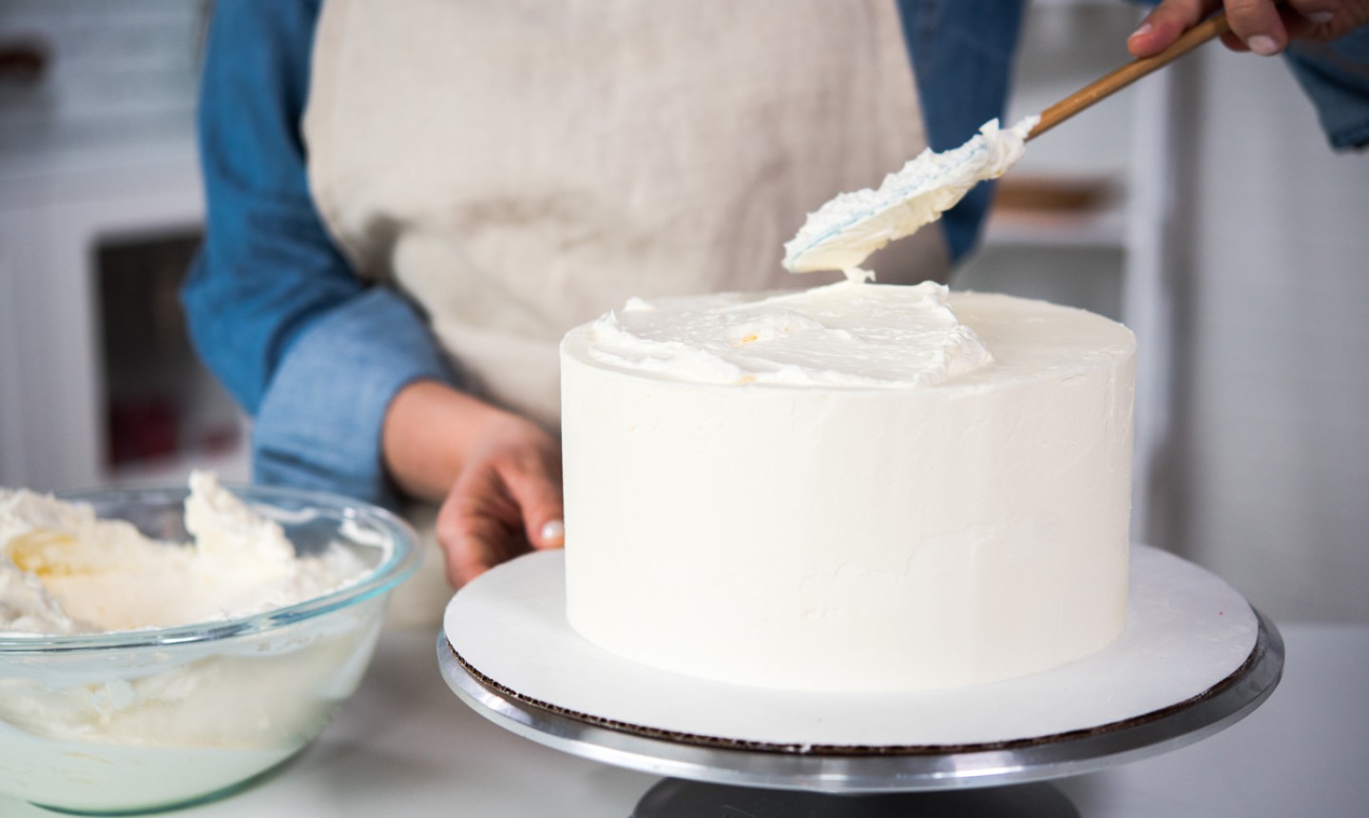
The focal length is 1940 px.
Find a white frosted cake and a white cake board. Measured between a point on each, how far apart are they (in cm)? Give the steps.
White frosted cake: at (849, 484), depth ≈ 67.0 cm
White cake board: at (750, 717), depth ≈ 65.5 cm
Offset across the image ≈ 8.5 cm
Depth offset = 67.0 − 65.5 = 1.5 cm
Straight-line distance = √(offset across the image² + depth offset²) = √(8.5² + 1.5²) = 8.6 cm
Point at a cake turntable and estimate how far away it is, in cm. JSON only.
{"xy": [861, 737], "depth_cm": 63.7}
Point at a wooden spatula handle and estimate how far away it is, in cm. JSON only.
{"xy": [1129, 74], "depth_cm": 76.7}
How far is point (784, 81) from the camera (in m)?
1.02
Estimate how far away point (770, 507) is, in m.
0.68
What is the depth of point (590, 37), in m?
1.03
